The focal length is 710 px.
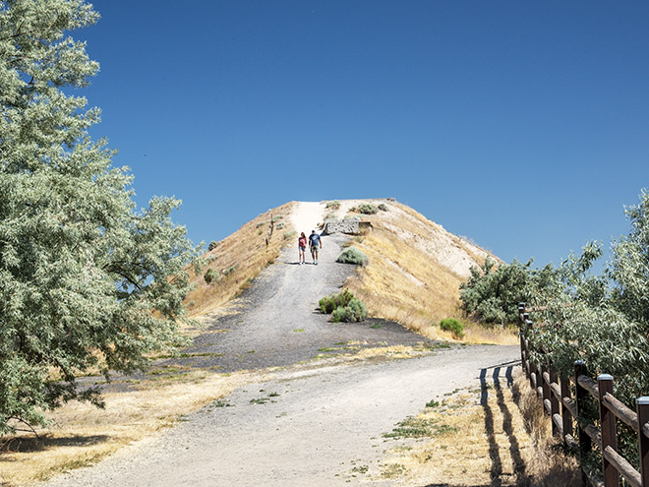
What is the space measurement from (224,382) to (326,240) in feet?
111

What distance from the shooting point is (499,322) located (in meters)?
36.7

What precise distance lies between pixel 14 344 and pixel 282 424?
5.88 meters

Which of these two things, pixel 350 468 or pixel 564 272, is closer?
pixel 564 272

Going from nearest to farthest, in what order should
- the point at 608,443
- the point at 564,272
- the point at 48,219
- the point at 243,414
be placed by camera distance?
the point at 608,443
the point at 564,272
the point at 48,219
the point at 243,414

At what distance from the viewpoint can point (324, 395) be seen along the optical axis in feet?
57.6

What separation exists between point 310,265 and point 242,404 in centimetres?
2824

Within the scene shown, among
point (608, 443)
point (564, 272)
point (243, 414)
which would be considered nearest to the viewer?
point (608, 443)

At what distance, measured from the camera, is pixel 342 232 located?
5782cm

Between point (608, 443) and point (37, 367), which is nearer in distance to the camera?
point (608, 443)

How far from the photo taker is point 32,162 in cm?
1118

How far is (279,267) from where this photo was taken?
45.7 metres

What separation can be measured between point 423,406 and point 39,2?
1098 centimetres

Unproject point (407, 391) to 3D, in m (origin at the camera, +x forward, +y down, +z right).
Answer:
(17.28, 3.58, 2.02)

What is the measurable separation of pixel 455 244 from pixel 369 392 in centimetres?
6004

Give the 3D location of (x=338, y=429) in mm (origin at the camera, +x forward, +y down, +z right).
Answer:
(13705, 3576, 274)

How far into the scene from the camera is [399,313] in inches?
1386

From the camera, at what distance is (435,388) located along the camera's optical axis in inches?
682

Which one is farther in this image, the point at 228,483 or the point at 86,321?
the point at 86,321

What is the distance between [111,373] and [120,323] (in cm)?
1103

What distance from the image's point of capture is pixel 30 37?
42.4 feet

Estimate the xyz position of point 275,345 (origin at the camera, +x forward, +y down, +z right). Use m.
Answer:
(28.05, 4.04, -1.93)

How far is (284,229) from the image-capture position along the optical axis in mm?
61877
